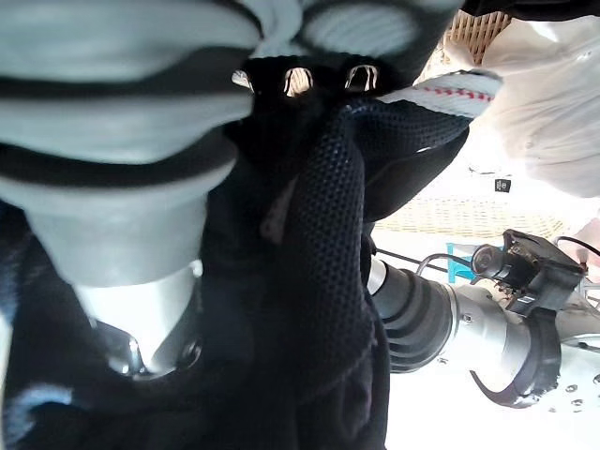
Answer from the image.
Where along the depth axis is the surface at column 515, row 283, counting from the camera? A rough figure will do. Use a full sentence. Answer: The distance between the camera and the surface at column 515, row 283 comes out to 204 mm.
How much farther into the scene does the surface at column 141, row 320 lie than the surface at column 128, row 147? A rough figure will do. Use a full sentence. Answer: Relative to the camera, the surface at column 141, row 320 is deeper than the surface at column 128, row 147 by 28 mm.
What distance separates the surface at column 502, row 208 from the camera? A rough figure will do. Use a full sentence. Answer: The range from the camera to the surface at column 502, row 208 is 480 mm.
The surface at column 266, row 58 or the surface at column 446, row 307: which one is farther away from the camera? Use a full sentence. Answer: Of the two, the surface at column 266, row 58 and the surface at column 446, row 307, the farther is the surface at column 446, row 307.
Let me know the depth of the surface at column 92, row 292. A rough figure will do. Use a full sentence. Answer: The surface at column 92, row 292 appears at a camera distance of 76 mm.
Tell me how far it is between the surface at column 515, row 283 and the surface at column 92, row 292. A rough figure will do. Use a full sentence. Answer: A string stretched from the surface at column 515, row 283 to the surface at column 92, row 292 would measure 243 mm.
